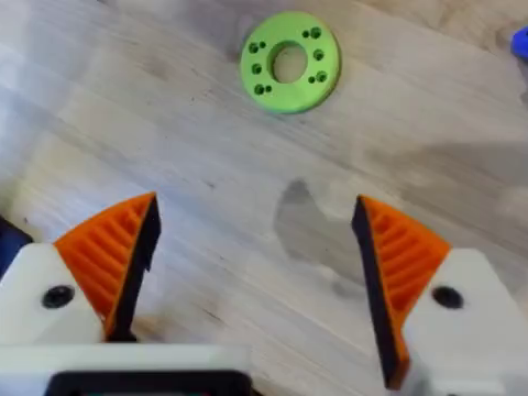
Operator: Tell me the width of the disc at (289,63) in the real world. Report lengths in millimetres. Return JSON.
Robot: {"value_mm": 87}
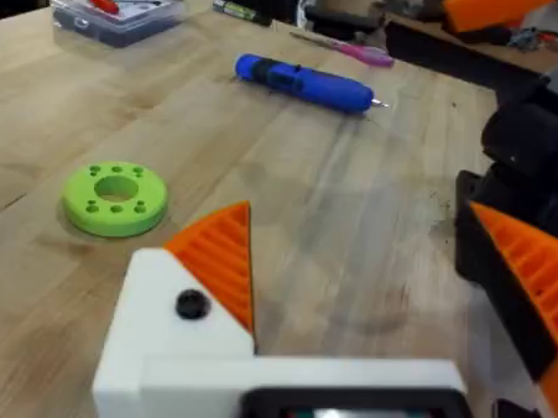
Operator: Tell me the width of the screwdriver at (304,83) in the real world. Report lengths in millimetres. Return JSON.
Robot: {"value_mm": 47}
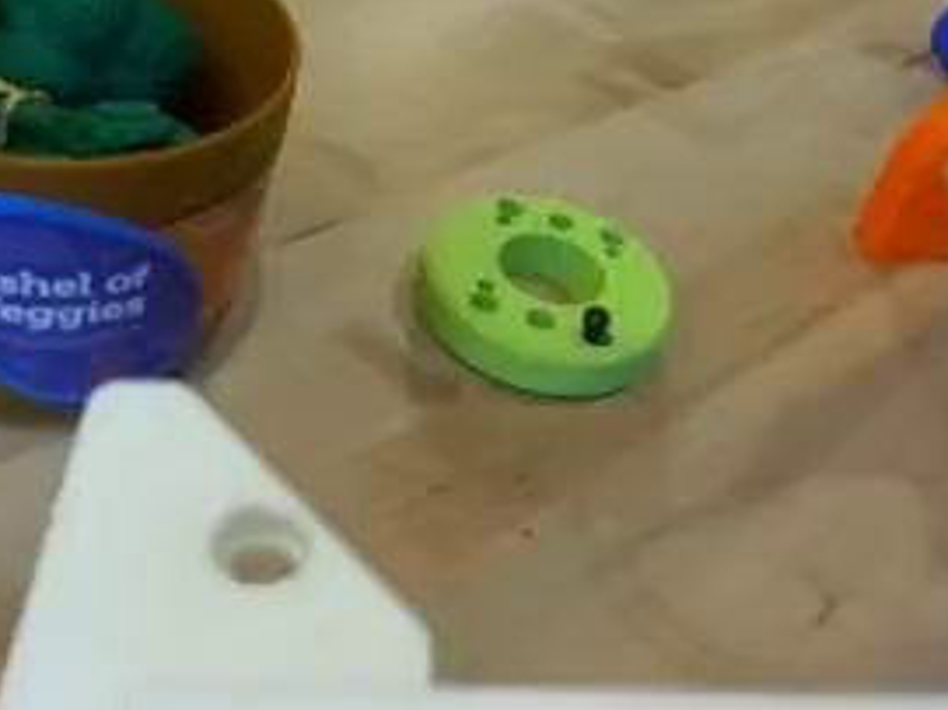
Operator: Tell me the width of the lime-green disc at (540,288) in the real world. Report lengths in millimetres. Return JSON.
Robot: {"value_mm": 88}
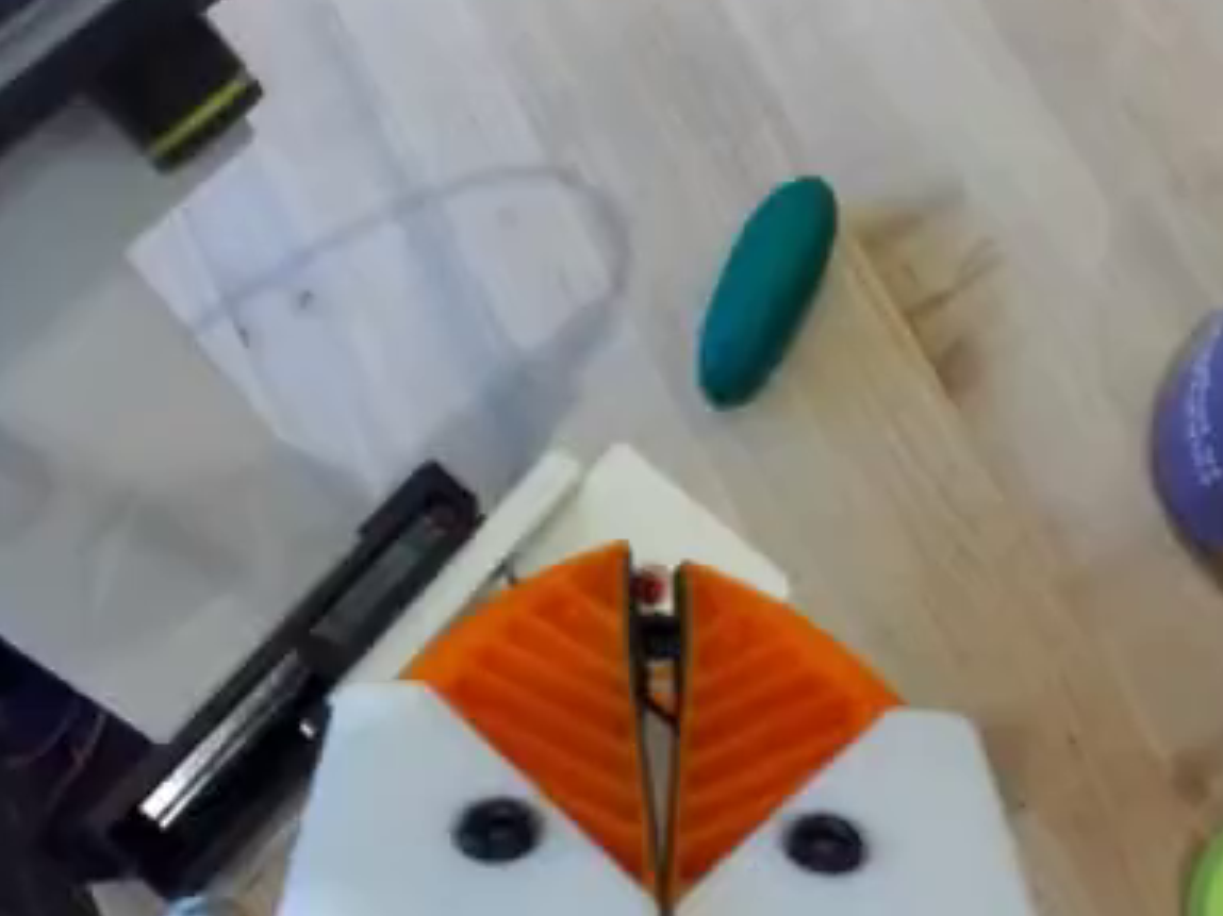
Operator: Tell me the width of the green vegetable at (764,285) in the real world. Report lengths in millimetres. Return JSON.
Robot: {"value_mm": 33}
